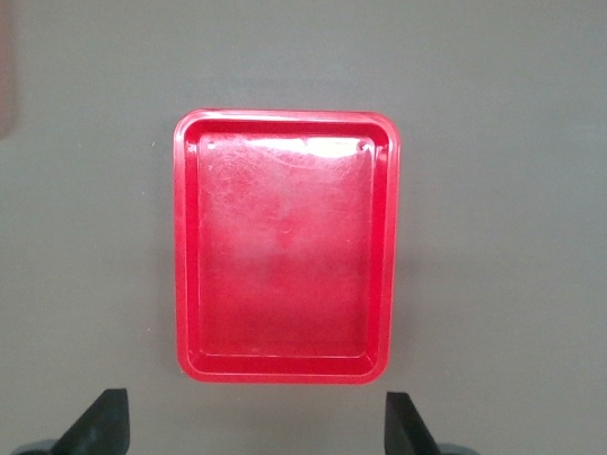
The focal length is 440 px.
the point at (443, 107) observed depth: 54 cm
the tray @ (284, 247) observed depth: 55 cm
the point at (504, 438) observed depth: 59 cm
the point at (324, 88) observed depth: 53 cm
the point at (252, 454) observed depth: 58 cm
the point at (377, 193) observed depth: 54 cm
